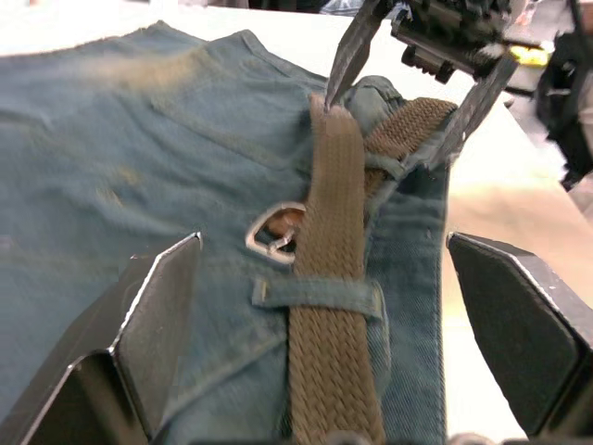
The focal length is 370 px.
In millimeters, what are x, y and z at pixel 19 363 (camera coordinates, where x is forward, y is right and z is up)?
(160, -123, -63)

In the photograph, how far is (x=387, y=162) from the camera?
0.842ft

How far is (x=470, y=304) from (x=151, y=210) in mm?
193

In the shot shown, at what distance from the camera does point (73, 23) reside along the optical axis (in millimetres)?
507

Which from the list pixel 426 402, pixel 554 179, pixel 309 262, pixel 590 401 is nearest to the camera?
pixel 590 401

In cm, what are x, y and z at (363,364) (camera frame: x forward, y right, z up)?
(15.0, 2.8, -5.9)

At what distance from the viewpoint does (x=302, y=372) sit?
0.148 meters

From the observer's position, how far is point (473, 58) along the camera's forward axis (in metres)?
0.205

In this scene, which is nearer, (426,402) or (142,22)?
(426,402)

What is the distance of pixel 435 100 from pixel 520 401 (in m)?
0.290

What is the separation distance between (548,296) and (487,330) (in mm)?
21

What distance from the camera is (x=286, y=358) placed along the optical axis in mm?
156

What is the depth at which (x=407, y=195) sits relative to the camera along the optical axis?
25.1 centimetres

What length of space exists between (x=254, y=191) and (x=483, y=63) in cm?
15.8

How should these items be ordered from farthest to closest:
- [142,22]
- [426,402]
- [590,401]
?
[142,22] → [426,402] → [590,401]

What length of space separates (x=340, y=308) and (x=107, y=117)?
0.840ft

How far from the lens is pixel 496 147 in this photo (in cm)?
33.1

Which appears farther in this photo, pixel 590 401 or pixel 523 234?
pixel 523 234

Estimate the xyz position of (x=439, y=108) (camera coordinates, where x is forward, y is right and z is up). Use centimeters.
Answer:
(30.7, 12.3, 9.7)

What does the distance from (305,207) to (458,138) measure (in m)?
0.095

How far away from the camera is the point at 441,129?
0.953ft

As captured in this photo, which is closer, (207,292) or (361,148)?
(207,292)

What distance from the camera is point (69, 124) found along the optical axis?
28.4 centimetres
